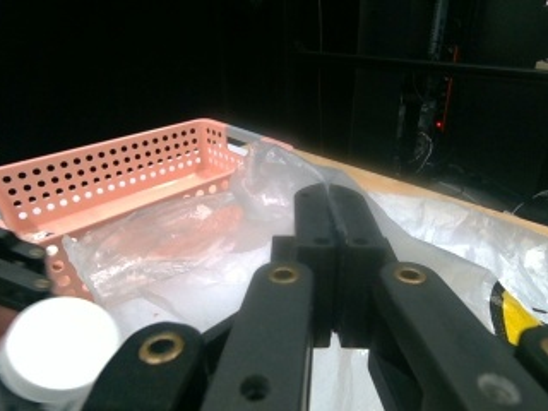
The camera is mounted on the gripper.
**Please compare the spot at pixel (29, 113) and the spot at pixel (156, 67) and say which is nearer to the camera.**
The spot at pixel (29, 113) is in front.

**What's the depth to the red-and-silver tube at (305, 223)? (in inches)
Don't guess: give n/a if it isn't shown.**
n/a

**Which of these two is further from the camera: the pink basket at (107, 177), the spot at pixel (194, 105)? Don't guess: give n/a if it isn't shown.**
The spot at pixel (194, 105) lies farther out.

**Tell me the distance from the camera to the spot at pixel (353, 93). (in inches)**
It's 69.1 in away.

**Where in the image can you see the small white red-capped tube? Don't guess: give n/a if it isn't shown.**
n/a

